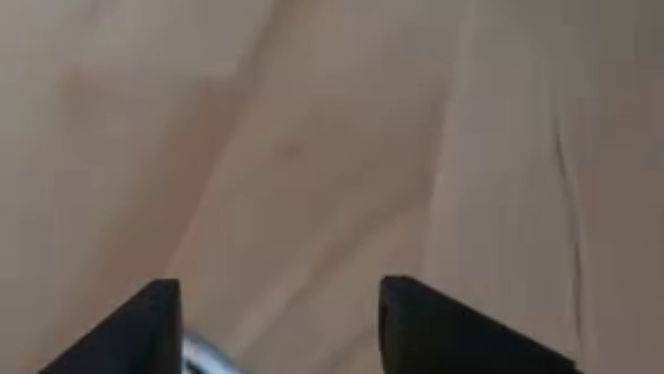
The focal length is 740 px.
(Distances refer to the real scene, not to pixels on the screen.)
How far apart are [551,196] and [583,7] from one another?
0.272 ft

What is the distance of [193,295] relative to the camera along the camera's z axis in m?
0.141

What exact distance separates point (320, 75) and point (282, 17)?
0.028m

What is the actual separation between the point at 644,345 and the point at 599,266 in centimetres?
1.9

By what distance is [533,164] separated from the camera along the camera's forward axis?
18.0 cm

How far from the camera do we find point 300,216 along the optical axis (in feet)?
0.521

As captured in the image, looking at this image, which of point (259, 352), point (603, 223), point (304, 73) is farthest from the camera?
point (304, 73)

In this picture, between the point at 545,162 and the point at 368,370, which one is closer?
the point at 368,370

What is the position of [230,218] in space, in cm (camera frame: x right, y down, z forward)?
(-2.2, 0.7, 15.5)

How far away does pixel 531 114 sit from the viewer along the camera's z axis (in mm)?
193

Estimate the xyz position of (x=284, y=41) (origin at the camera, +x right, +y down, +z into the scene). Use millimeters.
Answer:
(-14, -40, 202)

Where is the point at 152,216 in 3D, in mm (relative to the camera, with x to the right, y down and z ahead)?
(-38, 6, 153)

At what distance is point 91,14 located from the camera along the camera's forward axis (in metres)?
0.201

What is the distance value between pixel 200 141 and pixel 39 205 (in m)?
0.040

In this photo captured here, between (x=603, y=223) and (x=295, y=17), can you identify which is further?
(x=295, y=17)

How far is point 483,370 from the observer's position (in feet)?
0.256

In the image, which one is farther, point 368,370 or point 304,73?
point 304,73

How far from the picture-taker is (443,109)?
0.622 ft

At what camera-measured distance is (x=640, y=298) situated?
0.511 ft

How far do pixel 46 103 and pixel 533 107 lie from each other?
12.2 cm

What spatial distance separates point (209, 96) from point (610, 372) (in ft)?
0.347

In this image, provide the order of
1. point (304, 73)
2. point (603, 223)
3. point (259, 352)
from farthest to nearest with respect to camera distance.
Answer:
point (304, 73) → point (603, 223) → point (259, 352)

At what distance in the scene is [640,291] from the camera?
157 millimetres
